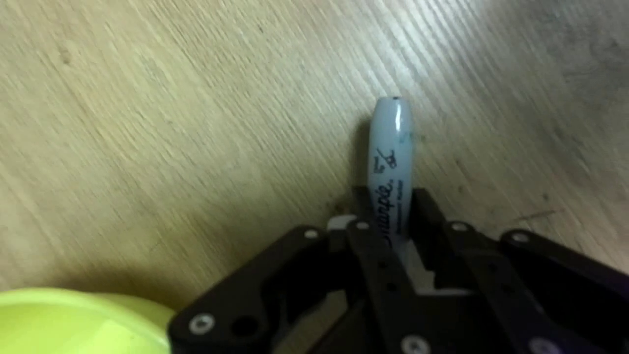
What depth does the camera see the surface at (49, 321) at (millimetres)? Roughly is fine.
198 mm.
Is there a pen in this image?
Yes.
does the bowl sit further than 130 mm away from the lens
Yes.
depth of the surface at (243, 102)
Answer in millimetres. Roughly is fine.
202 mm.
